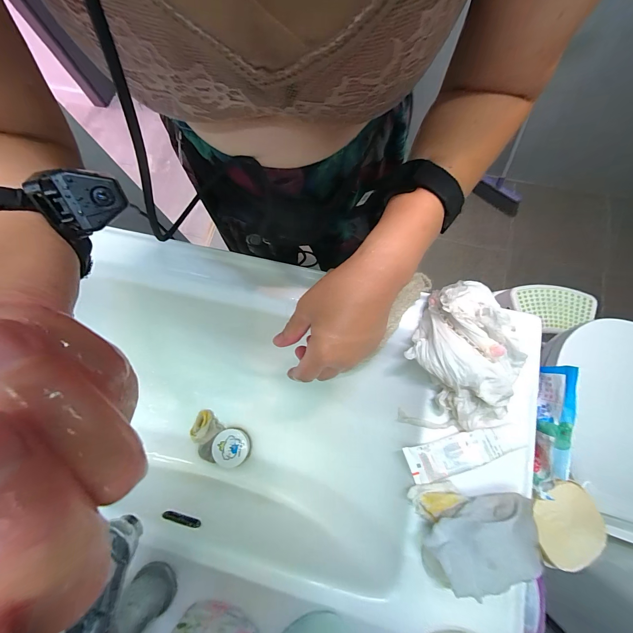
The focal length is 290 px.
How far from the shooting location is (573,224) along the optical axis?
128.2 cm

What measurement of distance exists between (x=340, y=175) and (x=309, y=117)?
15.2 centimetres

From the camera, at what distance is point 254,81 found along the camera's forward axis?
0.607 ft

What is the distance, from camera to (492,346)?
12.83 inches

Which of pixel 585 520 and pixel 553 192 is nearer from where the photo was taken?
pixel 585 520

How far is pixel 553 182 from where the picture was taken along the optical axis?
1453mm

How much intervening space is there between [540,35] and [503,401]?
1.050 feet

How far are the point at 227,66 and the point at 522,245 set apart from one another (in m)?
1.525

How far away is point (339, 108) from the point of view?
0.198 m

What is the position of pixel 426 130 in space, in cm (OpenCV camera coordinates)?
(10.3, -17.3, 26.9)

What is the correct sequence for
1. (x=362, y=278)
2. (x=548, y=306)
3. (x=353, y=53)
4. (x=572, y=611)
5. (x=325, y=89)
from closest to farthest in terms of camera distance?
(x=353, y=53) < (x=325, y=89) < (x=362, y=278) < (x=572, y=611) < (x=548, y=306)

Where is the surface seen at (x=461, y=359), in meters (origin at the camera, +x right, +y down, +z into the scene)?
(0.165, 0.049, 0.327)

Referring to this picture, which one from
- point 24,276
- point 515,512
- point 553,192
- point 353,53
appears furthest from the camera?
point 553,192

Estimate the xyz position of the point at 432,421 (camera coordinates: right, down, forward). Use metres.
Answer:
(0.148, 0.134, 0.367)

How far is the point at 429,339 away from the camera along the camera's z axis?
0.358 meters

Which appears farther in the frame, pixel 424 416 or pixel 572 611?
pixel 572 611

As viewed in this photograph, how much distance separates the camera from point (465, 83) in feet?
0.785

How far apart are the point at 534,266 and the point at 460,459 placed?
1246mm

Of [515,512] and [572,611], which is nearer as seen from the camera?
[515,512]

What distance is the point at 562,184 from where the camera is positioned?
141.0 centimetres

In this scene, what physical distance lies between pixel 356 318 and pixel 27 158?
0.259 m

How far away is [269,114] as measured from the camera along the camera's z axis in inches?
8.45

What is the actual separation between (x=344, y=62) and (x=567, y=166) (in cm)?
186.8
